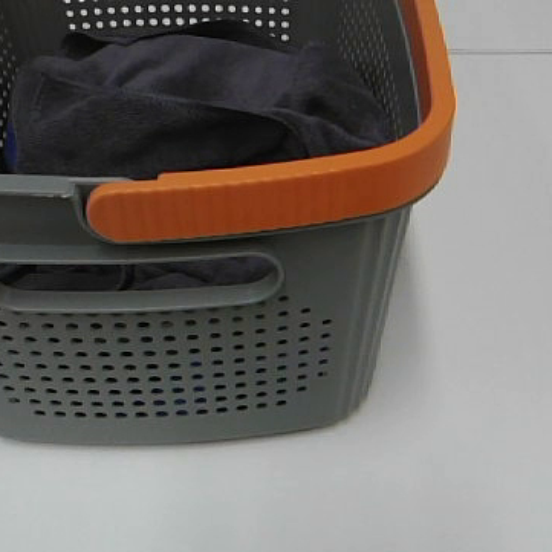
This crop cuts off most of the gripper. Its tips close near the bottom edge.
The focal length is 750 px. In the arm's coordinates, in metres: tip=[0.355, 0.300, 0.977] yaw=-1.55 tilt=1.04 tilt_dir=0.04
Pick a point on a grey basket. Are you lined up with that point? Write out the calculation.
Grey basket: pixel (165, 369)
Where the gripper would land if lowered vertically: below the image
Offset right in the image ≈ -0.055 m
Offset up in the image ≈ 0.156 m
Image right, in the arm's axes = (cos(yaw), sin(yaw)) = (cos(-1.55), sin(-1.55)) = (0.021, -1.000)
Image up, in the arm's axes = (-sin(yaw), cos(yaw)) = (1.000, 0.021)
Move = offset right × image right + offset up × image up = -0.055 × (0.021, -1.000) + 0.156 × (1.000, 0.021) = (0.155, 0.058) m
New position = tip + move = (0.355, 0.300) + (0.155, 0.058) = (0.510, 0.358) m
Distance to move = √(0.155² + 0.058²) = 0.165 m
Lined up (within 0.02 m)? 0.165 ≥ 0.02, so no
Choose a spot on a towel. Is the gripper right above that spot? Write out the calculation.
Towel: pixel (181, 107)
Where the gripper would land if lowered vertically: below the image
Offset right in the image ≈ -0.054 m
Offset up in the image ≈ 0.290 m
Image right, in the arm's axes = (cos(yaw), sin(yaw)) = (cos(-1.55), sin(-1.55)) = (0.021, -1.000)
Image up, in the arm's axes = (-sin(yaw), cos(yaw)) = (1.000, 0.021)
Move = offset right × image right + offset up × image up = -0.054 × (0.021, -1.000) + 0.290 × (1.000, 0.021) = (0.289, 0.060) m
New position = tip + move = (0.355, 0.300) + (0.289, 0.060) = (0.644, 0.360) m
Distance to move = √(0.289² + 0.060²) = 0.295 m
Lined up (within 0.02 m)? 0.295 ≥ 0.02, so no
